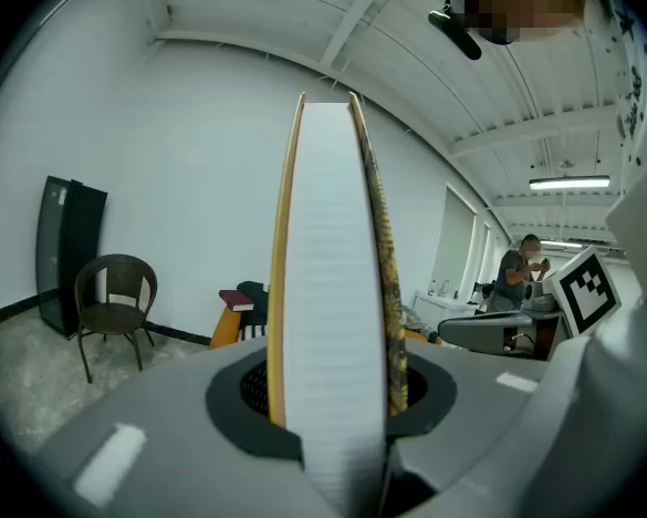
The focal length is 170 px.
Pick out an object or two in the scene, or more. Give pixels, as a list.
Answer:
- ceiling strip lamp (570, 180)
- book (331, 301)

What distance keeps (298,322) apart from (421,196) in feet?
7.356

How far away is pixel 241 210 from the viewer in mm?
1151

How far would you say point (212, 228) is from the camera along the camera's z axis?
1094 millimetres

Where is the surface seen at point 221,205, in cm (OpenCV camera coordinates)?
(-75.2, -38.8, 109.3)

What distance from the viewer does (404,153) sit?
1603mm

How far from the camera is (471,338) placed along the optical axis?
13.3cm

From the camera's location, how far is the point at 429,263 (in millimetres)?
1963

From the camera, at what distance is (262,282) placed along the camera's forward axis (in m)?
1.278

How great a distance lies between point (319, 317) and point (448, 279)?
3075 millimetres

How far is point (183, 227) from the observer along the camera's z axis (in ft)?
3.319

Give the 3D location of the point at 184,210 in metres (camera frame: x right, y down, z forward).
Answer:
(-1.022, -0.339, 0.997)

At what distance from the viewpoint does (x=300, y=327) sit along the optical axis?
0.219 ft

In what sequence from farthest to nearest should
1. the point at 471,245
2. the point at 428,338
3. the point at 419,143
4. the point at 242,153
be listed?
the point at 471,245, the point at 419,143, the point at 428,338, the point at 242,153

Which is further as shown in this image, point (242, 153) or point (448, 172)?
point (448, 172)

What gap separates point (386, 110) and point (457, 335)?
231.1 cm

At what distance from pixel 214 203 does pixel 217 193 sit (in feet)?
0.254

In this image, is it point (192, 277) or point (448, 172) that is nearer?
point (192, 277)
